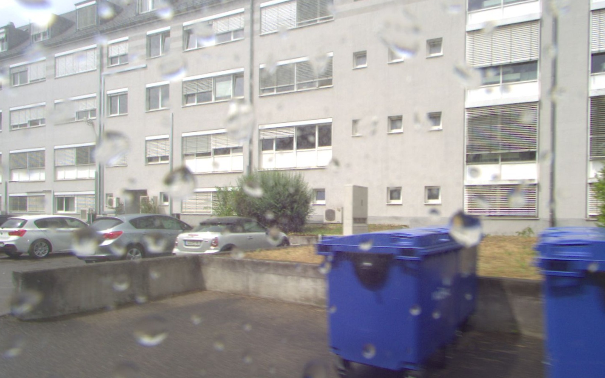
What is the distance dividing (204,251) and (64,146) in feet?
85.0

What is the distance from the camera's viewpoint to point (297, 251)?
8683 mm

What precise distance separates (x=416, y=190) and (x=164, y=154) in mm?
16893

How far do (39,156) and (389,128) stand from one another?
25654 mm

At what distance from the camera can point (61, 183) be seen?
29.4 meters

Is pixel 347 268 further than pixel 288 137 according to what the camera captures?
No

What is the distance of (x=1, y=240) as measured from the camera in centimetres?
1428

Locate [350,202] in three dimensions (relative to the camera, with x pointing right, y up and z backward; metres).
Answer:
(1.51, -0.39, -12.84)

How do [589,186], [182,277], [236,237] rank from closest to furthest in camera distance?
[182,277] < [236,237] < [589,186]

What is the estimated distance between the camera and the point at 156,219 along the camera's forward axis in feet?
40.6

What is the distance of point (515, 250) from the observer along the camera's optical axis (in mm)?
9275

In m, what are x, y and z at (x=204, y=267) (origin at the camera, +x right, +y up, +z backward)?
(-1.88, -1.46, -8.03)

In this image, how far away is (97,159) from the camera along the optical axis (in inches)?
1092

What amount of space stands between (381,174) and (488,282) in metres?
13.9

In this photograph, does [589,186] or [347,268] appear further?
[589,186]

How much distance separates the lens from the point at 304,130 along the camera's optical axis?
24.8m

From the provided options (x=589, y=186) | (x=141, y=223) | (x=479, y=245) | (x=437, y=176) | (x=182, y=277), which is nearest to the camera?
(x=479, y=245)

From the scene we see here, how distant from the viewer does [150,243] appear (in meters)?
11.9

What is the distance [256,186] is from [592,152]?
496 inches

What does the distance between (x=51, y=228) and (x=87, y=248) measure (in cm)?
430

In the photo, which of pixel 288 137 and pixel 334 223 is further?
pixel 288 137

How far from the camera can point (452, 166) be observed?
17.5 m

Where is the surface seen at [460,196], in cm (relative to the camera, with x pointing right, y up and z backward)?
(662, -31, -1728)
